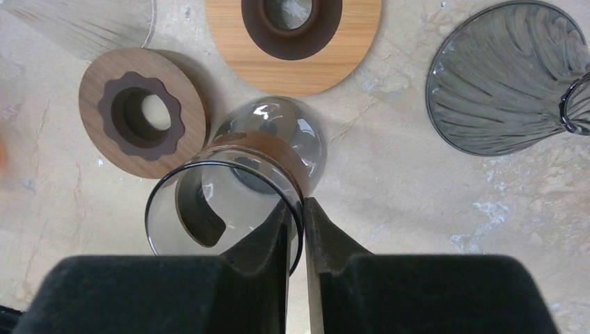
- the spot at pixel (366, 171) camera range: 25.4 centimetres.
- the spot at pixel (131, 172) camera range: 24.5 centimetres.
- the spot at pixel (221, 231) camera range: 17.4 centimetres.
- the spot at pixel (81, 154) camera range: 27.3 centimetres.
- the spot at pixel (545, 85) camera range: 15.7 centimetres.
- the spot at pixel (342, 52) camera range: 21.1 centimetres.
